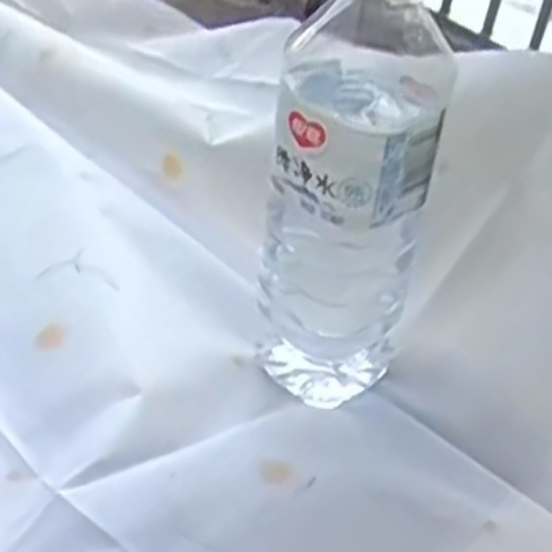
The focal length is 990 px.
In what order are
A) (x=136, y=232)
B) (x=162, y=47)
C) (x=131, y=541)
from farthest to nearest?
(x=162, y=47) > (x=136, y=232) > (x=131, y=541)

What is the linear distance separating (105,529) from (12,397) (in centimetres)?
10.5

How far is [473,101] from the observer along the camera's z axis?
50.6 cm

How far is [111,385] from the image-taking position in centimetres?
43.6

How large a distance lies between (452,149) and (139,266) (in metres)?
0.17

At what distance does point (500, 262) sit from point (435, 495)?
0.444 ft

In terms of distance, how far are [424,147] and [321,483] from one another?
140 millimetres

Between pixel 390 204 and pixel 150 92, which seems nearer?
pixel 390 204

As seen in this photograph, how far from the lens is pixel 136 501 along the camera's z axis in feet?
1.23

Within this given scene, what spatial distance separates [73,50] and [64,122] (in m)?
0.08

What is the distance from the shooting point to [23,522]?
38.0cm

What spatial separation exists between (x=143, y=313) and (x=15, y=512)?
12.2 cm

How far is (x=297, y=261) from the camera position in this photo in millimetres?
461

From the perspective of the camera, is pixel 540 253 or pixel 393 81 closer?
pixel 393 81

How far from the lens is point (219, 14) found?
8.071ft

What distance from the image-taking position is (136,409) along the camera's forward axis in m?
0.42

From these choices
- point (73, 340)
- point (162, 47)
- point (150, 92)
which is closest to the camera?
point (73, 340)

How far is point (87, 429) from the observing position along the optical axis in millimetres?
420

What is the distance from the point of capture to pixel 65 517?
37.4cm

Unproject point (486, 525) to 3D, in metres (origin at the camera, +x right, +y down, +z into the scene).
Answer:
(0.083, 0.099, 0.390)

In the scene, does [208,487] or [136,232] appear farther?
[136,232]

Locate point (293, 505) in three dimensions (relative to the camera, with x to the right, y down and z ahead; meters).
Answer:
(0.007, 0.089, 0.383)

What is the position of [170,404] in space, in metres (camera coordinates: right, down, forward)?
(-0.046, 0.056, 0.431)
